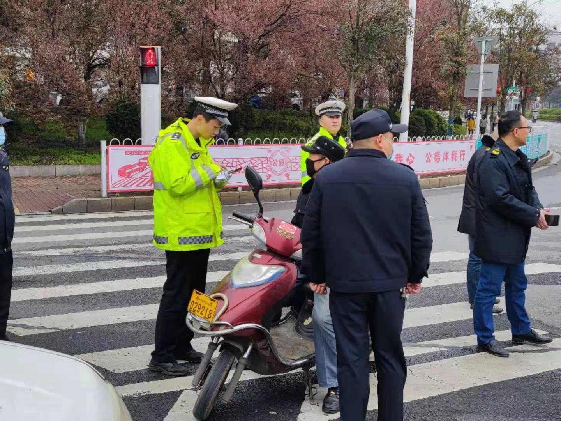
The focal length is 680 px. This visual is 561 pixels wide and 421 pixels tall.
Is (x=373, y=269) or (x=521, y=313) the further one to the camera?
(x=521, y=313)

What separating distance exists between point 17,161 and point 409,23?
10636mm

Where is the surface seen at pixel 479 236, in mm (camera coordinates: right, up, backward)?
(1490, -195, -5266)

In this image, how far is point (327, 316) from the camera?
4.09 meters

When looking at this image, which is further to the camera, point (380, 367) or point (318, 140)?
point (318, 140)

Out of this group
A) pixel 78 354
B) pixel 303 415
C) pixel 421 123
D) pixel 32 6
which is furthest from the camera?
pixel 421 123

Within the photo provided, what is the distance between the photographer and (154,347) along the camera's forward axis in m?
5.00

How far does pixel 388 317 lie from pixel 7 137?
16464mm

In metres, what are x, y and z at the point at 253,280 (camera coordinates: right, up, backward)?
(-0.16, -0.41, -4.00)

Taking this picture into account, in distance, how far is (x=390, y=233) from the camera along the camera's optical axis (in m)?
3.50

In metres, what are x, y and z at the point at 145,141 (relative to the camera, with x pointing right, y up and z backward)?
(-2.67, 1.36, -13.40)

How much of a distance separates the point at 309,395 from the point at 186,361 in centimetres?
99

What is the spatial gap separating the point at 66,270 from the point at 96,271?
0.35m

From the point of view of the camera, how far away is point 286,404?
4253mm

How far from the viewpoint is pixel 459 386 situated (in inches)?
183

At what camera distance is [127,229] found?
1023cm

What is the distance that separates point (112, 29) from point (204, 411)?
51.2 ft

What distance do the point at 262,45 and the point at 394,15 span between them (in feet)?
12.5

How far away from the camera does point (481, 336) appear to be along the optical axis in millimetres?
5331

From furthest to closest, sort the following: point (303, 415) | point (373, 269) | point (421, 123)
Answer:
point (421, 123)
point (303, 415)
point (373, 269)

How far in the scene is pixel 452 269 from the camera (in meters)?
8.17

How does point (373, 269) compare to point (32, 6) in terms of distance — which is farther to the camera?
point (32, 6)

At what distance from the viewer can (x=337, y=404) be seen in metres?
4.16
